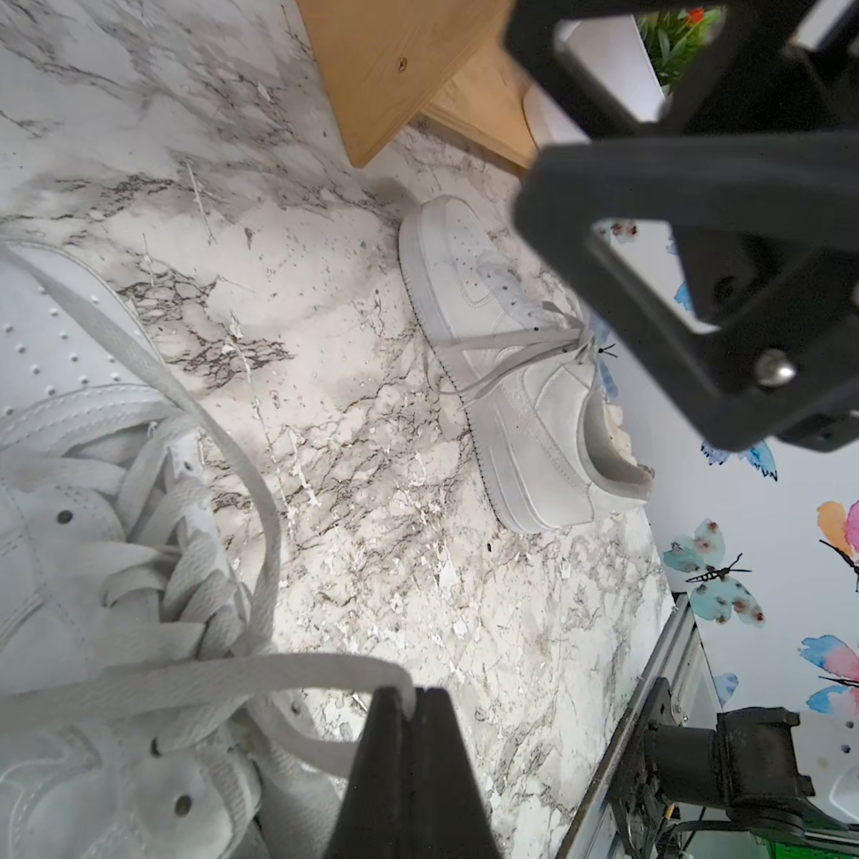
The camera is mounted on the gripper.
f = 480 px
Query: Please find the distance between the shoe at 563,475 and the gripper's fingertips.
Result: 0.295 m
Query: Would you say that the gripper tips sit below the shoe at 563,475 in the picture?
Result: yes
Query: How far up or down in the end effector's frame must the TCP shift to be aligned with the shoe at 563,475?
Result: down 0.100 m
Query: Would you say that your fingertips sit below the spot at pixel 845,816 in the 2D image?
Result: no
